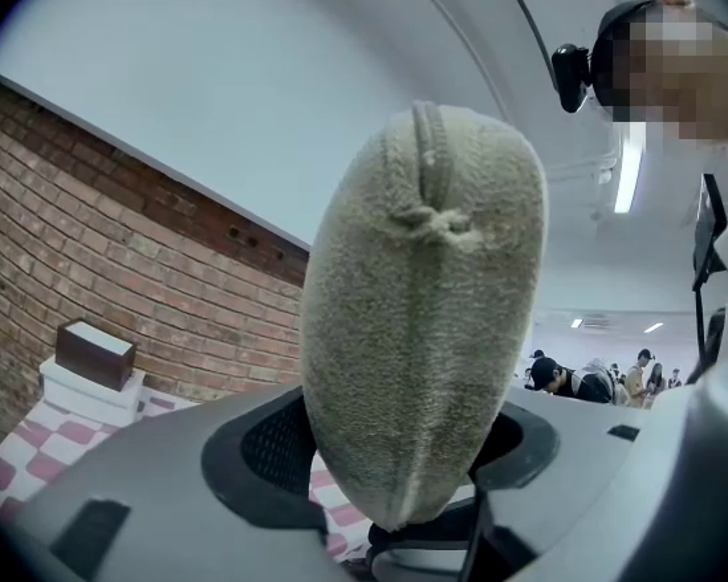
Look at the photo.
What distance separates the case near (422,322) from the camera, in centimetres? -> 5.4 centimetres.
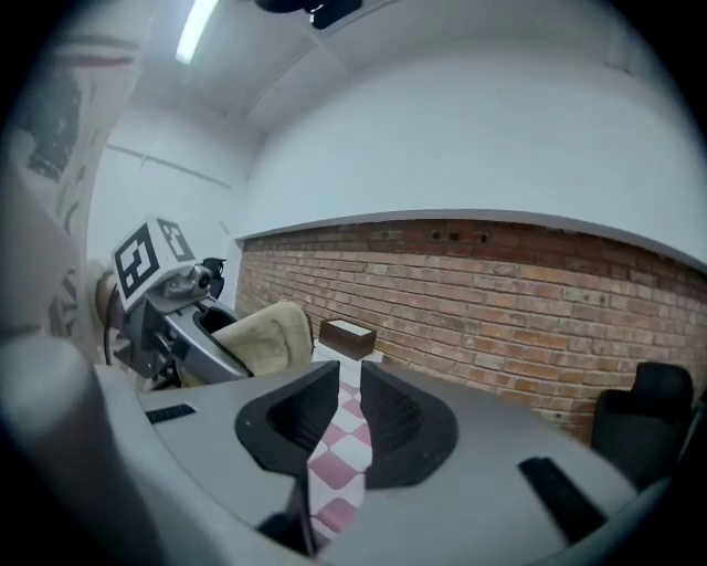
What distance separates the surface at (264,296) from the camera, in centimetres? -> 146.7 centimetres.
